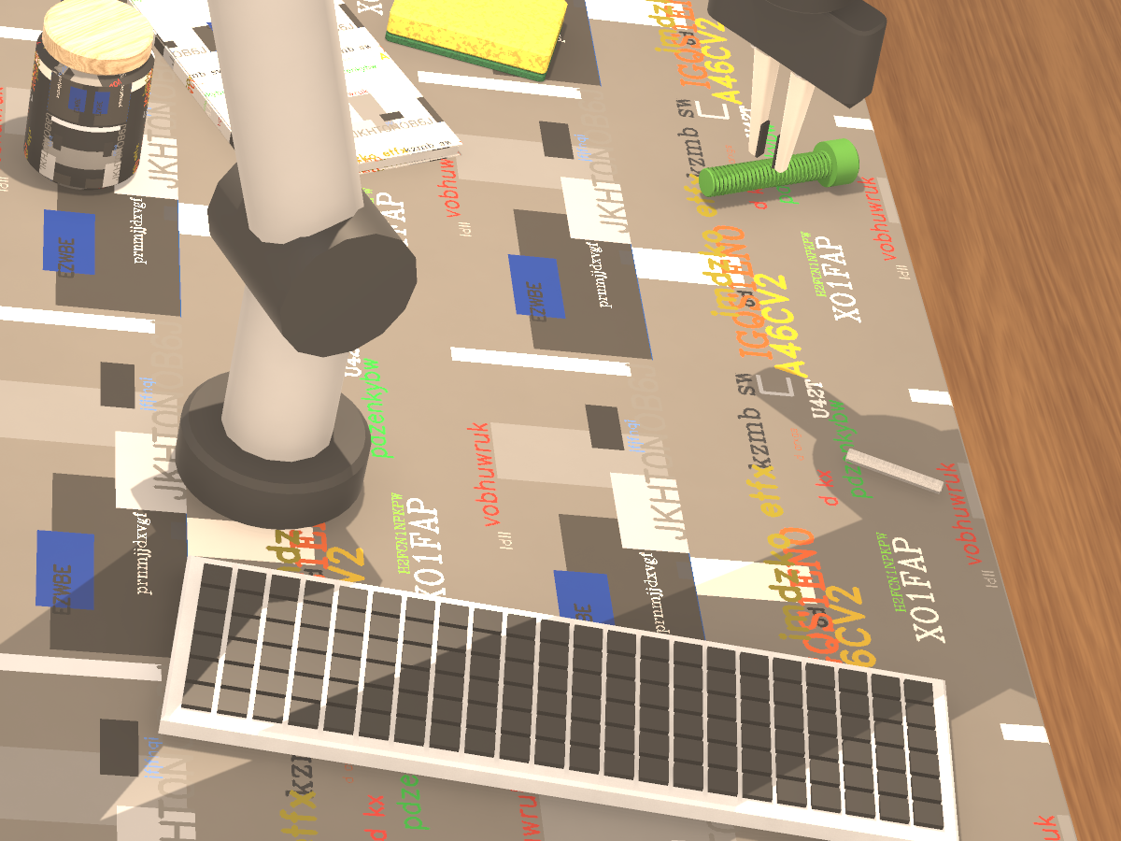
Input: what is distance of the bolt at (802, 167) to the camera
No need to be exact.
Output: Around 2.3 metres.
Input: For this photo, is the sponge at (482, 32) or the spot at pixel (177, 761) closer to the camera?
Output: The spot at pixel (177, 761) is nearer the lens.
Input: Along the viewing direction, how far away is the jar at (90, 93)? No need to be exact.
Output: It's roughly 2.1 metres from the lens.
Input: what's the real distance the jar at (90, 93) to the bolt at (802, 167)
No need to be exact.
Output: Somewhere around 0.5 metres.
Input: How far off is the spot at pixel (254, 719) from the sponge at (482, 32)? No need to be exact.
Output: They're about 0.7 metres apart.
Input: Camera distance of the spot at pixel (632, 747)? No need to be exact.
Output: Looks like 1.9 metres.
Input: I'd like the distance from the camera to the spot at pixel (254, 719). No need to be exact.
Output: Its depth is about 1.8 metres.
Input: Depth reading at the spot at pixel (135, 215)? No need to be exact.
Output: Around 2.1 metres.
